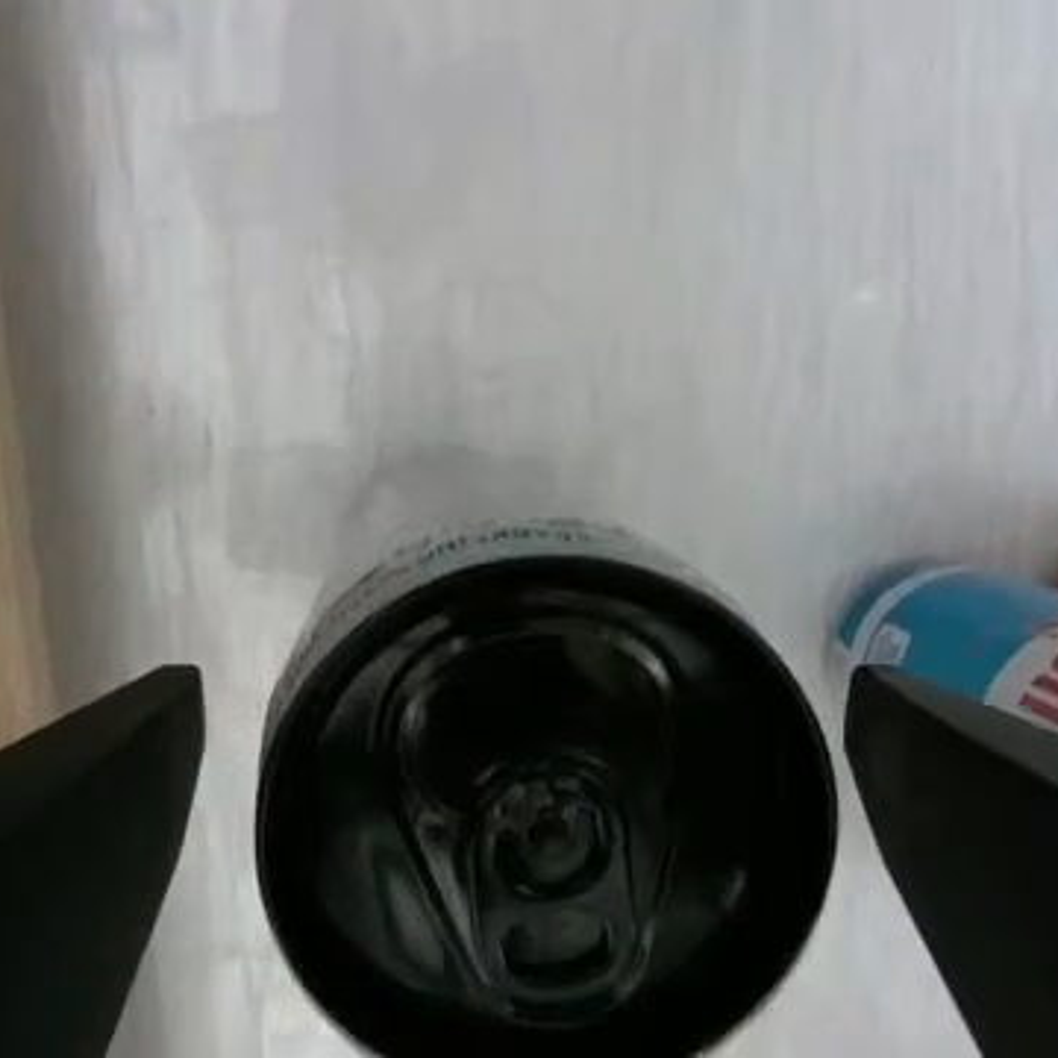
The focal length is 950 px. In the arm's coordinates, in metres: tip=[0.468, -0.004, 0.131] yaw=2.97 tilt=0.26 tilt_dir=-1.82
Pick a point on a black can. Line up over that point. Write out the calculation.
Black can: pixel (545, 792)
Going straight down, the gripper lands at: (516, 704)
Gap right in the picture: about 0.000 m
Gap up in the picture: about -0.001 m
Picture right, in the arm's axes = (cos(yaw), sin(yaw)) = (cos(2.97), sin(2.97)) = (-0.985, 0.171)
Picture up, in the arm's axes = (-sin(yaw), cos(yaw)) = (-0.171, -0.985)
Move = gap right * picture right + gap up * picture up = 0.000 * (-0.985, 0.171) + (-0.001) * (-0.171, -0.985) = (0.000, 0.001) m
Target = tip + move = (0.468, -0.004) + (0.000, 0.001) = (0.468, -0.003) m
Distance to move = sqrt(0.000^2 + 0.001^2) = 0.001 m
Lined up before moving (within 0.02 m)? 0.001 < 0.02, so yes
